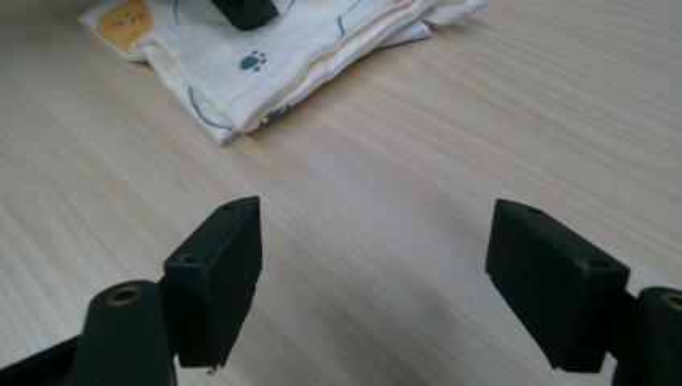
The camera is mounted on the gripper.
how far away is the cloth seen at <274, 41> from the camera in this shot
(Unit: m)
0.189 meters
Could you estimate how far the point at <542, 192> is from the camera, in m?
0.149 meters
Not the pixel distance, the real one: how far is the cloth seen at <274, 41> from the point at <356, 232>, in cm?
11.7 centimeters
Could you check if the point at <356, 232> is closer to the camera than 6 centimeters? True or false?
false
